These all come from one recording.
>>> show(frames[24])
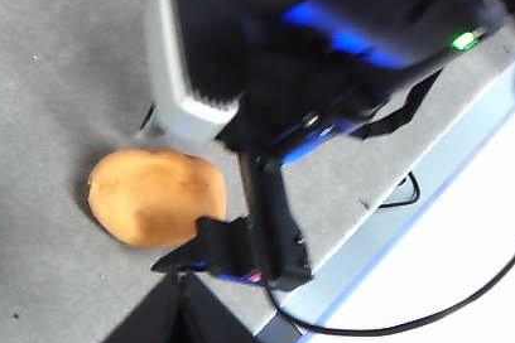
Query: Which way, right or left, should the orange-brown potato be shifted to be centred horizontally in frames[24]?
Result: Right.
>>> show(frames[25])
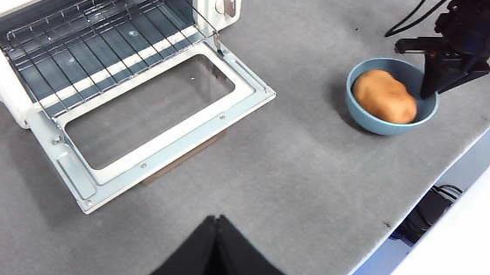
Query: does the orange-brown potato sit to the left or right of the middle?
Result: Right.
